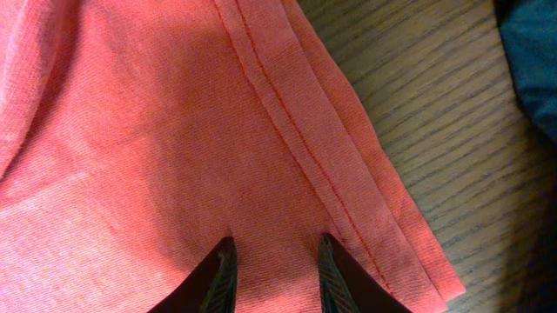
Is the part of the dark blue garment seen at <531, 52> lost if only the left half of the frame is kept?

yes

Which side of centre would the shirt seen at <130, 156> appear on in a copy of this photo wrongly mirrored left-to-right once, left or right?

right

